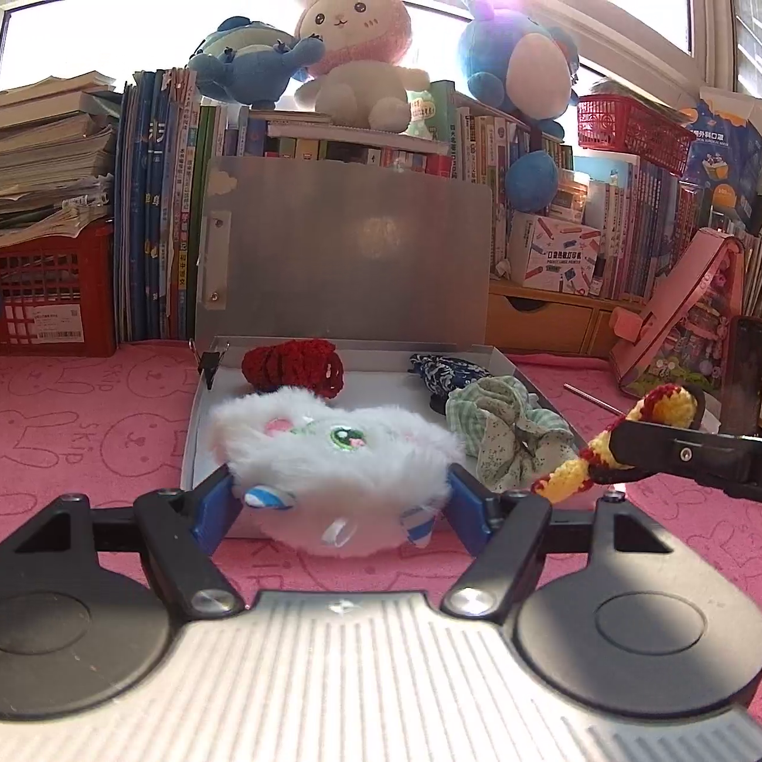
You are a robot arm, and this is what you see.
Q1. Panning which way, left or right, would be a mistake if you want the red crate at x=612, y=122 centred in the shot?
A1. left

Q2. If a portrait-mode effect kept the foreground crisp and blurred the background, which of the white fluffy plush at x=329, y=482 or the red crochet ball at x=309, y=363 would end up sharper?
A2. the white fluffy plush

